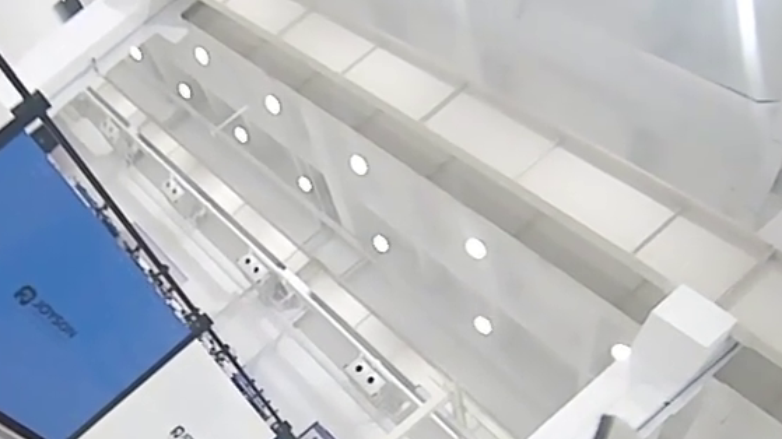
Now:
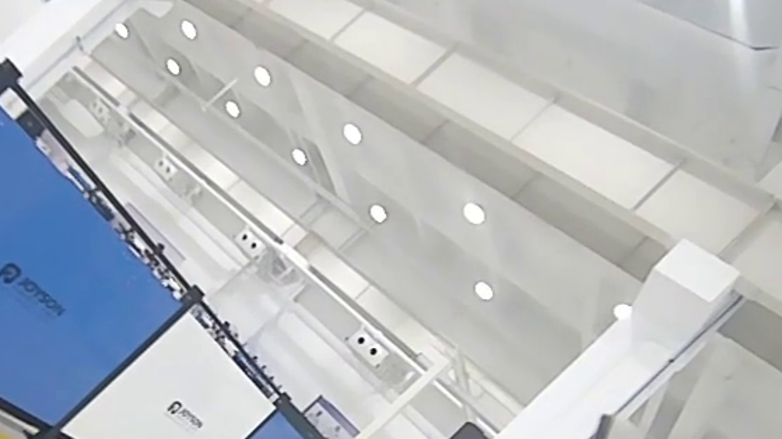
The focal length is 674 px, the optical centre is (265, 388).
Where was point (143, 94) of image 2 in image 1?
[153, 116]
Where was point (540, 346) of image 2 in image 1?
[538, 383]
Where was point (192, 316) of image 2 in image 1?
[200, 343]
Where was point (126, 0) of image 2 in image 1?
[142, 25]
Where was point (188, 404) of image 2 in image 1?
[190, 429]
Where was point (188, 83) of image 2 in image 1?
[198, 107]
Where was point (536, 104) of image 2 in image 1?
[541, 145]
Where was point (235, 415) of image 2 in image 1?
out of view
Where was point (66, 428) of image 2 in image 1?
out of view
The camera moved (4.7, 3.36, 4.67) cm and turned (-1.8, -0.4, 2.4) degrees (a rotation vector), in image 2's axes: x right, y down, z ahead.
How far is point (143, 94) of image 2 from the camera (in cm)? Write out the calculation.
In image 1: (153, 116)
Lens distortion: small
Without the rotation = (153, 116) rotated by (1.8, 0.4, -2.4) degrees = (145, 96)
Disparity in x = 145 - 143 = 2 px, too small to triangulate
Depth by eye ≈ 873.1 cm
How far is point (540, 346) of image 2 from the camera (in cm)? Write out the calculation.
In image 1: (538, 383)
Lens distortion: small
Without the rotation = (538, 383) rotated by (1.8, 0.4, -2.4) degrees = (543, 350)
Disparity in y = 350 - 346 = 4 px, too small to triangulate
Depth by eye ≈ 766.6 cm
